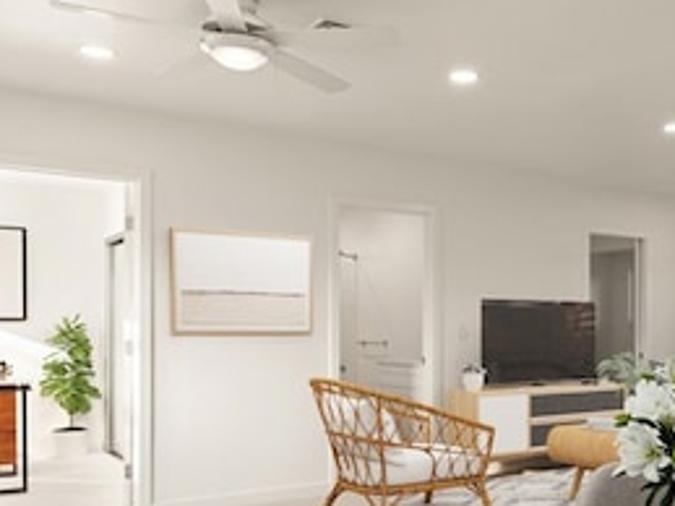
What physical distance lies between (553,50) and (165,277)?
2961 millimetres

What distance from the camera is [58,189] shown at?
8822 millimetres

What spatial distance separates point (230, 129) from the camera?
6064 millimetres

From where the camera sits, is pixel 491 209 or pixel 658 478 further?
pixel 491 209

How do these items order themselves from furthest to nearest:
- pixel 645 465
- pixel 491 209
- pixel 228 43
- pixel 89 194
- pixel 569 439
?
pixel 89 194 > pixel 491 209 > pixel 569 439 > pixel 228 43 > pixel 645 465

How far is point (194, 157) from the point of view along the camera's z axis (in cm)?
595

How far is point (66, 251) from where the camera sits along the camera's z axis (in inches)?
347

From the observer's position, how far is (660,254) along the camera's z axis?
8.28 metres

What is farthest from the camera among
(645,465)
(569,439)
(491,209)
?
(491,209)

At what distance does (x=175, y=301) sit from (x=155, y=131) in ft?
3.58

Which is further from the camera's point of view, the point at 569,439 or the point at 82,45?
the point at 569,439

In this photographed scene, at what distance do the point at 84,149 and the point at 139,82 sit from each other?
718 mm

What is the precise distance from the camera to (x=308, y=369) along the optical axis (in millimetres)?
6169

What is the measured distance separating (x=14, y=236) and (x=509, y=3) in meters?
6.26

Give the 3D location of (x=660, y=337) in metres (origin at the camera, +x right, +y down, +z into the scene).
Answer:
(3.39, 0.87, 8.28)

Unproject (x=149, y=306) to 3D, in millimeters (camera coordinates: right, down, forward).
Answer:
(-1159, 367, 5736)

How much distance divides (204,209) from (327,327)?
117cm

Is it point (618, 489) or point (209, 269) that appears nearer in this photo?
point (618, 489)

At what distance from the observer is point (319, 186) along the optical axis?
6.33m

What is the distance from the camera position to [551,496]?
218 inches

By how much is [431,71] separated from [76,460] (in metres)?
5.34

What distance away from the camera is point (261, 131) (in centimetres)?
615

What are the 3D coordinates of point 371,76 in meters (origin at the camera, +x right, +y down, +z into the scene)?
(0.22, -0.96, 4.82)
